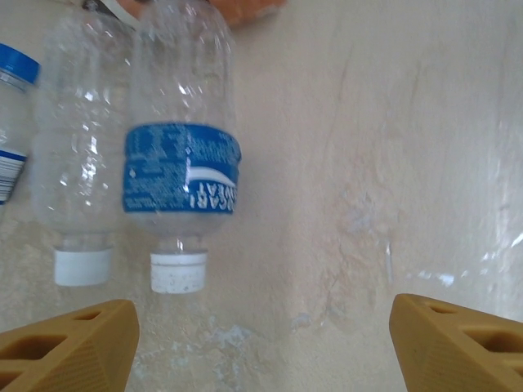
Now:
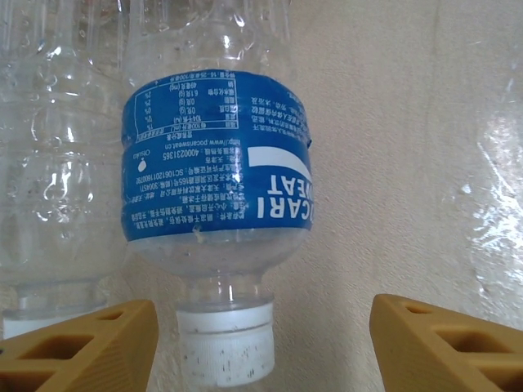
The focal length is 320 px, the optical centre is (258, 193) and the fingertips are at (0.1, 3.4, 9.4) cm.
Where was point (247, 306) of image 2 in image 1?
[188, 253]
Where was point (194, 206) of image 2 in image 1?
[157, 199]
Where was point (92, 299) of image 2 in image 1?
[105, 244]
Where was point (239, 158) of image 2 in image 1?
[182, 175]
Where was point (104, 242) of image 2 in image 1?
[112, 211]
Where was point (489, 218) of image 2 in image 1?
[355, 215]
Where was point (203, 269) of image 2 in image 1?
[163, 232]
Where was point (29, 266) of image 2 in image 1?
[70, 222]
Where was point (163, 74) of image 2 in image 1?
[147, 121]
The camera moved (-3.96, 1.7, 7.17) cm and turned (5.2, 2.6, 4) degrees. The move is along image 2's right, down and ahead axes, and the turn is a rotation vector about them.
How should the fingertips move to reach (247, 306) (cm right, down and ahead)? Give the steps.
In image 1: (188, 253)
Lens distortion: small
Corrected for the turn = (188, 253) rotated by (-5.2, -2.6, -4) degrees = (176, 290)
Shift in x = 176 − 247 = -71 px
Pixels from centre = 176 − 258 = -82 px
Depth = (focal length × move right − pixels from centre × move ahead) ÷ shift = (320 × (-3.96) − (-82) × 7.17) ÷ (-71) = (-1267.2 − (-587.94)) ÷ (-71) = -679.26 ÷ (-71) = 9.6 cm
Right of the camera = (x − centre x) × depth ÷ focal length = (247 − 258) × 9.6 ÷ 320 = -0.3 cm
Down from the camera = (y − centre y) × depth ÷ focal length = (306 − 193) × 9.6 ÷ 320 = 3.4 cm
From the fingertips = (right, down, depth) − fingertips = (-0.3, 3.4, 9.6) − (0.1, 3.4, 9.4) = (-0.4, 0.0, 0.2) cm
If I closed now, would that point be between the fingertips? yes
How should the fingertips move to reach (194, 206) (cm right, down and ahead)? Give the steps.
In image 1: (157, 199)
Lens distortion: small
Corrected for the turn = (157, 199) rotated by (-5.2, -2.6, -4) degrees = (142, 236)
Shift in x = 142 − 194 = -52 px
Pixels from centre = 142 − 258 = -116 px
Depth = (focal length × move right − pixels from centre × move ahead) ÷ shift = (320 × (-3.96) − (-116) × 7.17) ÷ (-52) = (-1267.2 − (-831.72)) ÷ (-52) = -435.48 ÷ (-52) = 8.4 cm
Right of the camera = (x − centre x) × depth ÷ focal length = (194 − 258) × 8.4 ÷ 320 = -1.7 cm
Down from the camera = (y − centre y) × depth ÷ focal length = (206 − 193) × 8.4 ÷ 320 = 0.3 cm
From the fingertips = (right, down, depth) − fingertips = (-1.7, 0.3, 8.4) − (0.1, 3.4, 9.4) = (-1.8, -3.1, -1.0) cm
If I closed now, would that point be between the fingertips? no
